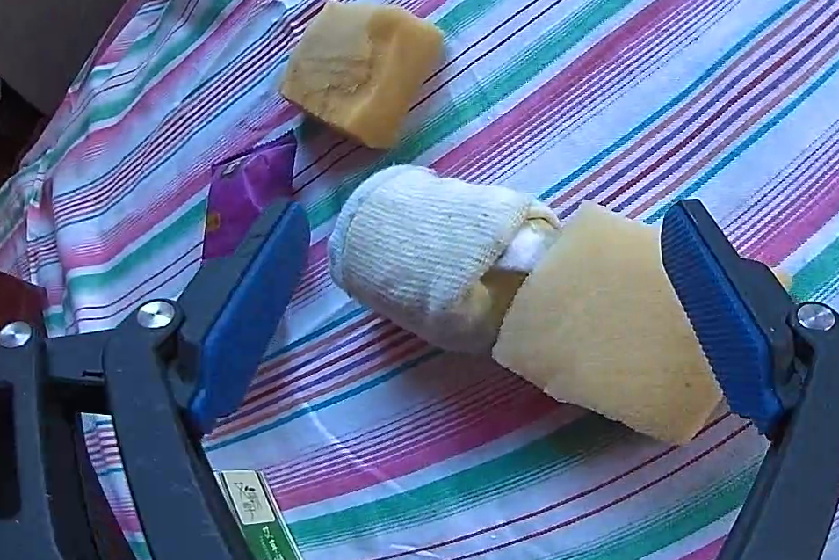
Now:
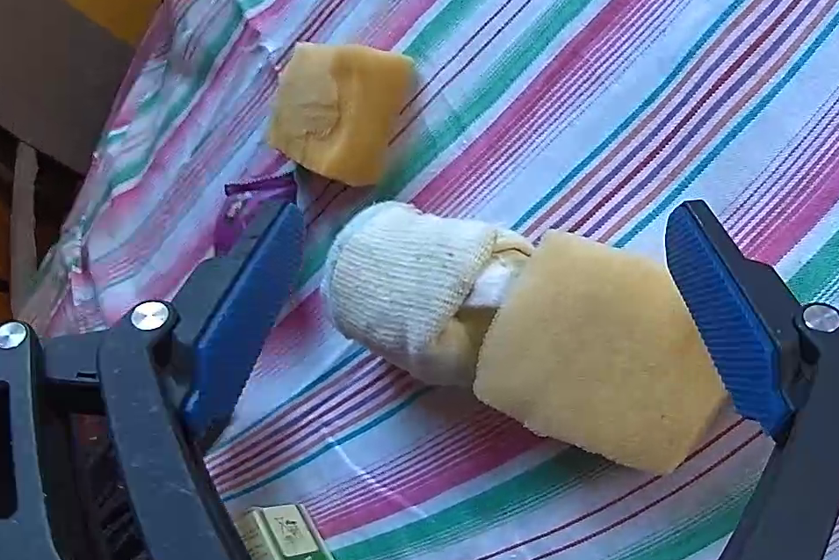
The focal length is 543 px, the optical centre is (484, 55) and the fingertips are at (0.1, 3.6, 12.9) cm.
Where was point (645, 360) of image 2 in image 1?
[676, 332]
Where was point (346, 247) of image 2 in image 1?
[367, 201]
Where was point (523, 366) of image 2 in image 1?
[549, 332]
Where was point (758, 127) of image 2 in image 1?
[776, 135]
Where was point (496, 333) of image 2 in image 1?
[524, 297]
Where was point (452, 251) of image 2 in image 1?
[486, 212]
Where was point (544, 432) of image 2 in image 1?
[565, 398]
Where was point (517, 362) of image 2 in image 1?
[544, 328]
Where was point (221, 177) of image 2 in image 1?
[214, 126]
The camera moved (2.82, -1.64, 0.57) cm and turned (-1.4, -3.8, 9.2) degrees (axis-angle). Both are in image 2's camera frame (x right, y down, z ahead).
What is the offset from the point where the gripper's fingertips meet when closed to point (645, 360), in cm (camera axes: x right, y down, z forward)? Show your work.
Same point in image 1: (676, 332)
Lens distortion: too large to triangulate
Depth by eye ≈ 11.5 cm
Right of the camera ≈ 4.0 cm
Down from the camera ≈ 7.6 cm
Offset = (right, down, depth) − fingertips = (4.0, 7.6, 11.5) − (0.1, 3.6, 12.9) = (3.9, 4.0, -1.4) cm
Would the fingertips close on that exact spot? no
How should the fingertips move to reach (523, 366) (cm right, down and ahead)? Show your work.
Same point in image 1: (549, 332)
Lens distortion: significant, but it mostly cancels in the depth
Without the rotation = (549, 332) rotated by (1.4, 3.8, -9.2) degrees = (627, 302)
Disparity in x = 627 − 523 = 104 px
Pixels from centre = 627 − 484 = 143 px
Depth = (focal length × move right − pixels from centre × move ahead) ÷ disparity = (543 × 2.82 − 143 × 0.57) ÷ 104 = (1531.26 − 81.51) ÷ 104 = 1449.75 ÷ 104 = 13.9 cm
Right of the camera ≈ 1.1 cm
Down from the camera ≈ 9.0 cm
Offset = (right, down, depth) − fingertips = (1.1, 9.0, 13.9) − (0.1, 3.6, 12.9) = (1.0, 5.4, 1.0) cm
Would the fingertips close on that exact spot? no
